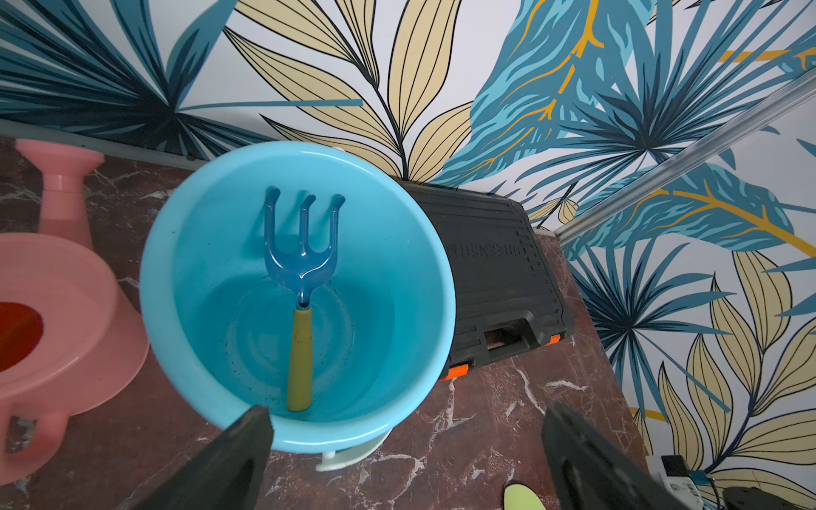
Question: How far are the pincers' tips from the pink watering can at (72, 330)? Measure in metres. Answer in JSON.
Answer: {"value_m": 0.218}

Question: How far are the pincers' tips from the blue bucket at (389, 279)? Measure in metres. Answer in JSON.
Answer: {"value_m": 0.228}

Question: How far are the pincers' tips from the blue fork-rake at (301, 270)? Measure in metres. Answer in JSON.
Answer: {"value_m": 0.213}

